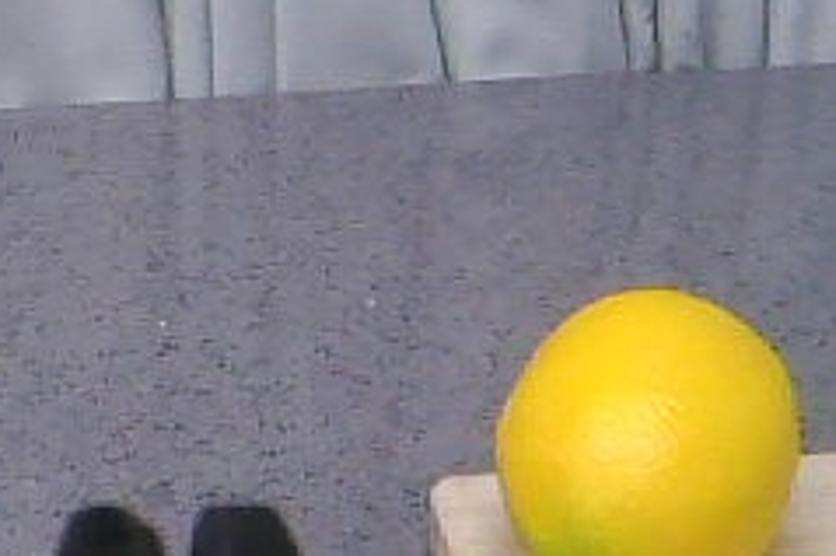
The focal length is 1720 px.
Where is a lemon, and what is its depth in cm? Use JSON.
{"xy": [652, 428], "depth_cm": 38.1}
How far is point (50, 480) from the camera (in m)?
0.500
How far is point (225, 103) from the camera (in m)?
0.759
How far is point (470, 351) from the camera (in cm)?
55.6
